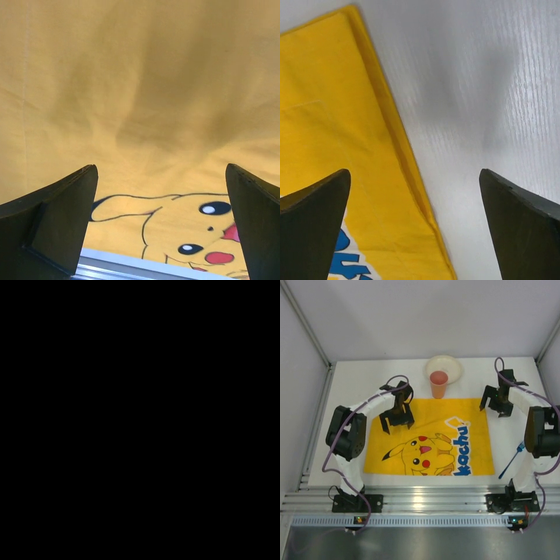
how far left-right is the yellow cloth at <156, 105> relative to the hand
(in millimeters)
left: 3 millimetres
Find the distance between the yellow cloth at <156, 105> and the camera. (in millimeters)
144 millimetres
